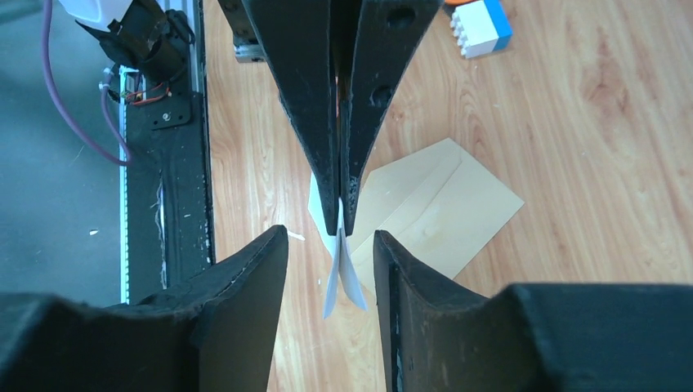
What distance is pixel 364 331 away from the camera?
1.421ft

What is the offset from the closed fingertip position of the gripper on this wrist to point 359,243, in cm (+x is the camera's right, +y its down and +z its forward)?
(2.8, 4.7, 30.7)

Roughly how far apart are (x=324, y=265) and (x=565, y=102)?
1.276ft

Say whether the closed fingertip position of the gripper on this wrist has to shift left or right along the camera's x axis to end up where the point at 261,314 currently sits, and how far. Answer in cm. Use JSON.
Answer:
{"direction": "left", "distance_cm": 1.9}

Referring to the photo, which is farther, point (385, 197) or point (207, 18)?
point (207, 18)

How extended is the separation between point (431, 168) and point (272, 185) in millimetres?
217

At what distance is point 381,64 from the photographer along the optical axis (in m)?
0.108

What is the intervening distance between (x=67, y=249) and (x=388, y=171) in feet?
1.547

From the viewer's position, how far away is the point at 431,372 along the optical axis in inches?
2.43

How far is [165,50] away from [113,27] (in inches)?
3.85

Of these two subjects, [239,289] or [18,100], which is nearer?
[239,289]

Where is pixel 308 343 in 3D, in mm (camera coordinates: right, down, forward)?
(-43, 187, 438)

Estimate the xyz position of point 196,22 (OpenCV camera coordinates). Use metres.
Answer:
(-0.237, -0.278, 0.563)

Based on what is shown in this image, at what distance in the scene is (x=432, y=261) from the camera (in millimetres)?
442

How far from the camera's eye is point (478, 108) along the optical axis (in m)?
0.479

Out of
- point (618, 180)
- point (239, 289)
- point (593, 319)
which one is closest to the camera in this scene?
point (593, 319)

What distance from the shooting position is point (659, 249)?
41.5 cm

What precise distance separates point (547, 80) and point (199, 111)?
49.8cm

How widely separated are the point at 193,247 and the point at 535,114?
0.498m

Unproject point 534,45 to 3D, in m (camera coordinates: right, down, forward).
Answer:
(0.269, -0.210, 0.490)

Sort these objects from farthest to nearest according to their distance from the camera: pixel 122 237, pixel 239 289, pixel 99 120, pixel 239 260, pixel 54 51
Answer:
1. pixel 54 51
2. pixel 99 120
3. pixel 122 237
4. pixel 239 260
5. pixel 239 289

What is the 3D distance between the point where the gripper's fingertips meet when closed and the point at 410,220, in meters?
0.321

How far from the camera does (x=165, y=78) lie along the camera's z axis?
1.709 feet

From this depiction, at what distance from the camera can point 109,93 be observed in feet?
1.804

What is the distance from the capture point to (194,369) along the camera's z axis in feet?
0.199

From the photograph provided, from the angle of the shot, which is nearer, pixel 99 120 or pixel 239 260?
pixel 239 260

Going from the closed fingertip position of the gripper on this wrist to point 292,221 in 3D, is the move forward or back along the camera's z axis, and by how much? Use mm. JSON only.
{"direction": "forward", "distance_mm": 325}
